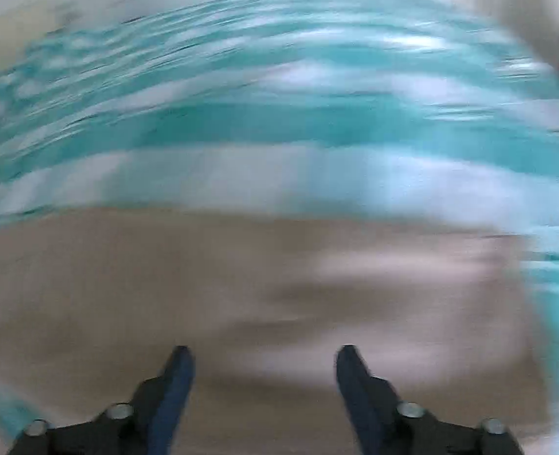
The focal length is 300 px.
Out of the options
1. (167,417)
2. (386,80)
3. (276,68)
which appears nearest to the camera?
(167,417)

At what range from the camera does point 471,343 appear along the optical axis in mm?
138

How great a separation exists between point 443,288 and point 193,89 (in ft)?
1.245

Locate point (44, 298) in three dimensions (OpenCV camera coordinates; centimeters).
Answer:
(-20.9, 5.5, 20.3)

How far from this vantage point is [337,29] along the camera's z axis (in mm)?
479

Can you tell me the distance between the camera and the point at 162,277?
0.197 meters

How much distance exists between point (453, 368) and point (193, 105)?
369 mm

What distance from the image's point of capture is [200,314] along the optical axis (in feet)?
0.579

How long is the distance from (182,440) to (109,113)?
460mm

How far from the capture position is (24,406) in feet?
0.450

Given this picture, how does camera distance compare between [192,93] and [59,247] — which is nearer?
[59,247]

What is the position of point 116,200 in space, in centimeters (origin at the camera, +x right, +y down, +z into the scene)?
(-15.4, -3.1, 25.8)

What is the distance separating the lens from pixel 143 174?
0.273m

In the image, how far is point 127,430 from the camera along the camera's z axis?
0.059m

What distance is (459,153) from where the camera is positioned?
229mm

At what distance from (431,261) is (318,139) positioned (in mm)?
144

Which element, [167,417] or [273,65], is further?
[273,65]

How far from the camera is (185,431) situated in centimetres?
13.1

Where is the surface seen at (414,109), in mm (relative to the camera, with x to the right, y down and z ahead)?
(140, -127, 276)

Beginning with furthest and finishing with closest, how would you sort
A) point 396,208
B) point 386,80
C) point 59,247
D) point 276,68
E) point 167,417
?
1. point 276,68
2. point 386,80
3. point 59,247
4. point 396,208
5. point 167,417

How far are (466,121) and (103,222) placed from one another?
0.370 metres

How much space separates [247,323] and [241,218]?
8.0 centimetres

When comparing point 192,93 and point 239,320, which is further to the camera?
point 192,93
